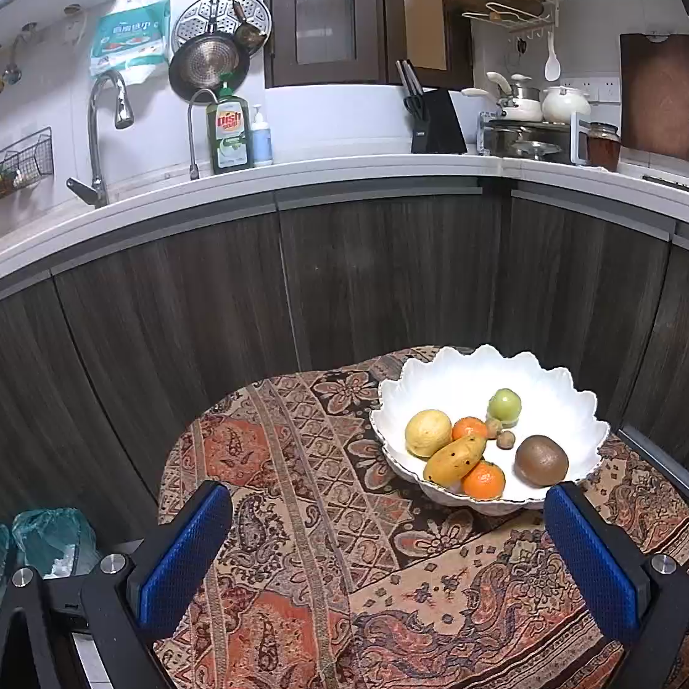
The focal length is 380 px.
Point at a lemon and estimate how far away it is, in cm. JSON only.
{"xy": [428, 432], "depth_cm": 42.5}
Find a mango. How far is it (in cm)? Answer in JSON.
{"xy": [456, 458], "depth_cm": 36.8}
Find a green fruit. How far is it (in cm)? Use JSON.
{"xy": [504, 404], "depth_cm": 47.4}
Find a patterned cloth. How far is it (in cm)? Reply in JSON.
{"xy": [331, 574], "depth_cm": 32.8}
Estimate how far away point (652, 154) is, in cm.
74.3
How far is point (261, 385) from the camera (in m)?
0.60
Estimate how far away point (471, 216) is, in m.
0.69
